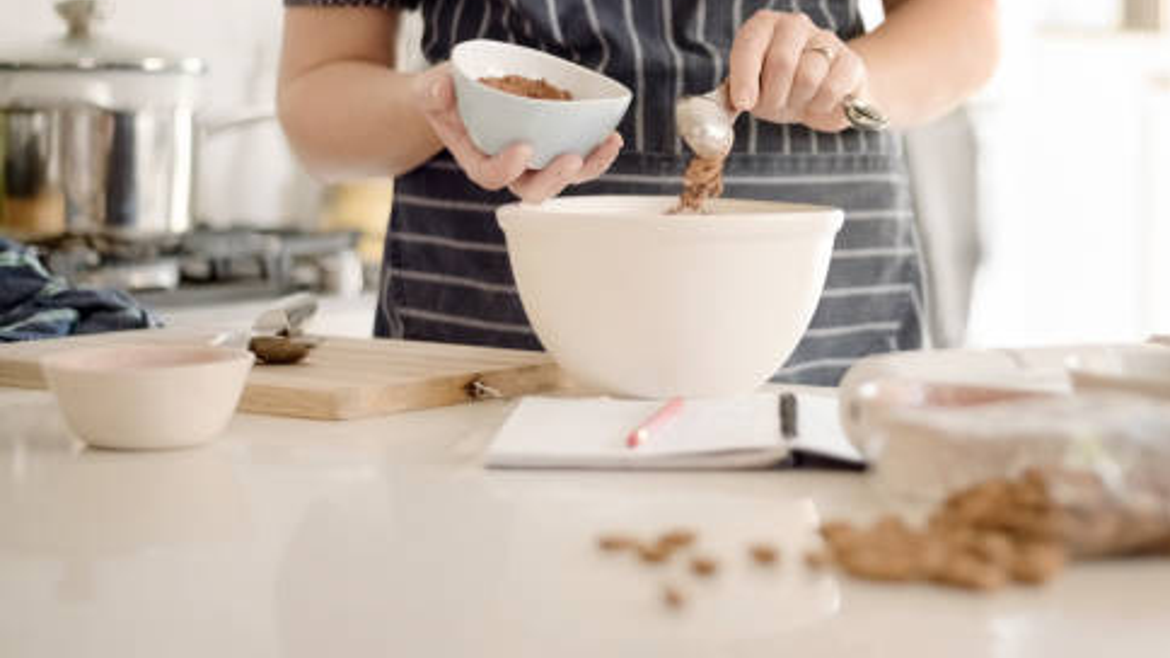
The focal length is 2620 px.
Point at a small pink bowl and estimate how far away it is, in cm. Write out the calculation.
Location: (148, 393)
Edge pixels: (54, 393), (245, 385)
Span in the image = √((245 - 54)² + (393 - 385)²) = 191 px
Physical span ≈ 12.0 cm
Depth = focal length · physical span / span in the image = 2620 · 12.0 / 191 = 164.6 cm
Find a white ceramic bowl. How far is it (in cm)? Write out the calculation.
Location: (668, 289)
Edge pixels: (518, 284), (820, 293)
Span in the image = √((820 - 518)² + (293 - 284)²) = 302 px
Physical span ≈ 20.3 cm
Depth = focal length · physical span / span in the image = 2620 · 20.3 / 302 = 176.1 cm
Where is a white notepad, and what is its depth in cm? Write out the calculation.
Location: (680, 436)
Edge pixels: (496, 436), (840, 431)
Span in the image = √((840 - 496)² + (436 - 431)²) = 344 px
Physical span ≈ 21.4 cm
Depth = focal length · physical span / span in the image = 2620 · 21.4 / 344 = 163.0 cm
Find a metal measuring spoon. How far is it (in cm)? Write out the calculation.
Location: (721, 119)
Edge pixels: (678, 124), (883, 114)
Span in the image = √((883 - 678)² + (124 - 114)²) = 205 px
Physical span ≈ 14.9 cm
Depth = focal length · physical span / span in the image = 2620 · 14.9 / 205 = 190.4 cm
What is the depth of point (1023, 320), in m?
4.214
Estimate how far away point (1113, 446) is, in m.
1.348
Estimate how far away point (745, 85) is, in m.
1.898
